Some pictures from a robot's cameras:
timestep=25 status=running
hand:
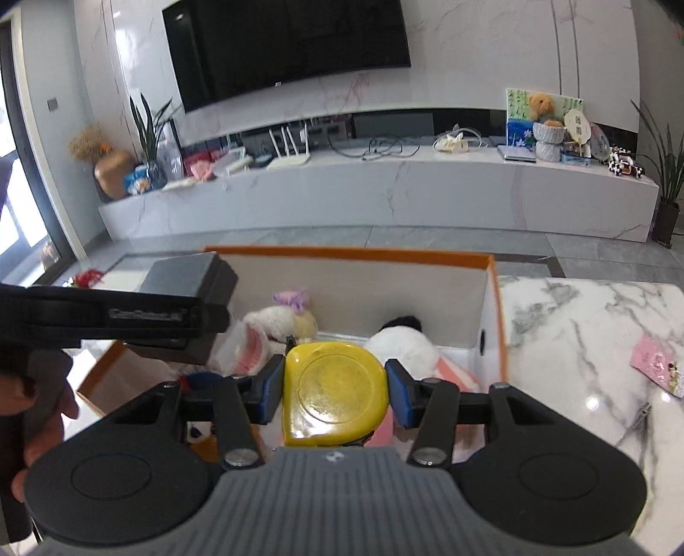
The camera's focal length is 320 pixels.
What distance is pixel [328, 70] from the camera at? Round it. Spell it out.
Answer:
Forty-five inches.
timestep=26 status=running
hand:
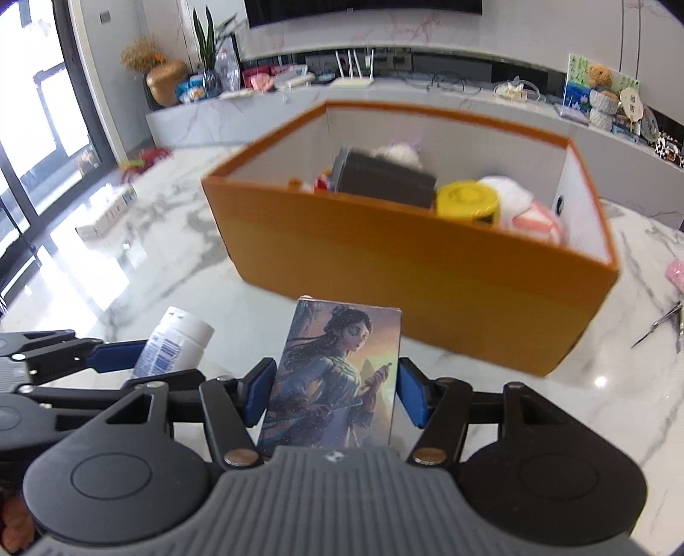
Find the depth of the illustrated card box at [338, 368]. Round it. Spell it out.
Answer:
Five inches.
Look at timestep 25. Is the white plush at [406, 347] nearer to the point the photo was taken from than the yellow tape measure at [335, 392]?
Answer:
Nope.
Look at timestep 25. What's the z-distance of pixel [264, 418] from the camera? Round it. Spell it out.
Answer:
Three inches.
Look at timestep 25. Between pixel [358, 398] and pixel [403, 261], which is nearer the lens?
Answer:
Pixel [358, 398].
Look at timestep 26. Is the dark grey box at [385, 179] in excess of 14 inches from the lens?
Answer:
Nope.
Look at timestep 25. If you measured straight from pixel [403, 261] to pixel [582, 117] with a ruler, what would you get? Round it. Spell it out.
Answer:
Fifty-seven inches.
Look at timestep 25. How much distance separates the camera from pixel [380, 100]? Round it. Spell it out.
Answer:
Forty-nine inches.
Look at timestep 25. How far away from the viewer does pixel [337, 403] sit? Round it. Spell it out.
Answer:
Four inches.
